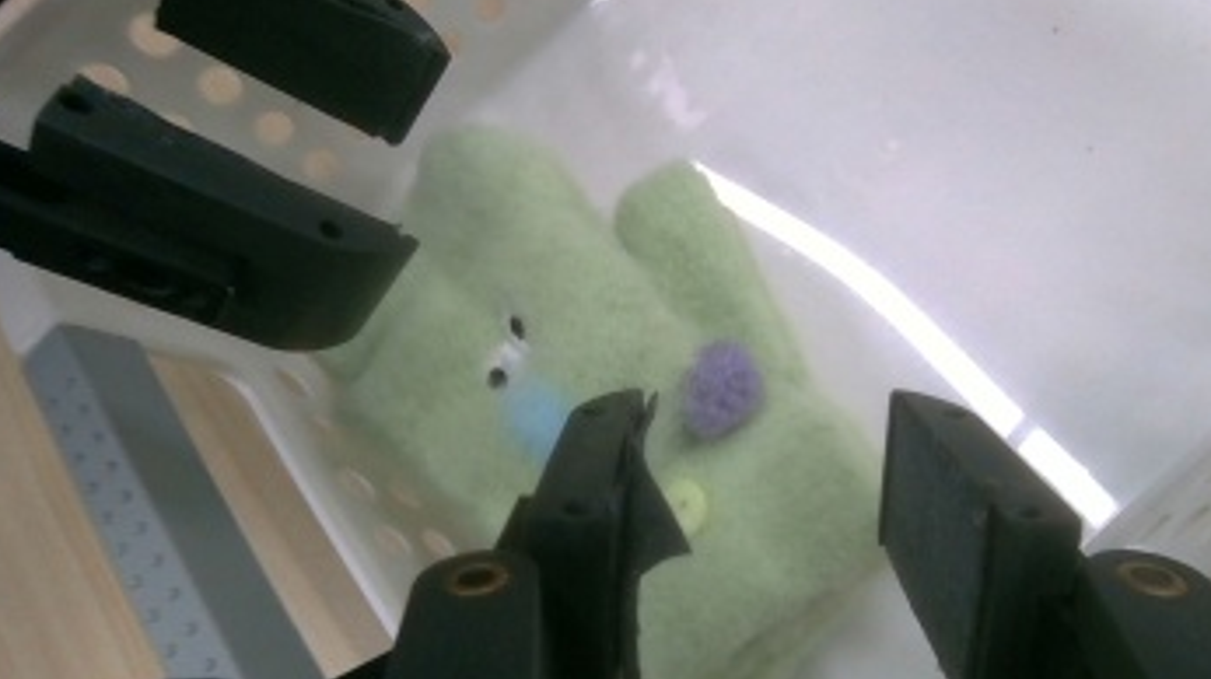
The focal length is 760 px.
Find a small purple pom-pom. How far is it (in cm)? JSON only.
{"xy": [726, 379], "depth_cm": 13.6}
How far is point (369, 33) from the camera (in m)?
0.127
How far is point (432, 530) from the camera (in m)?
0.150
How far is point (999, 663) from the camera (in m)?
0.072
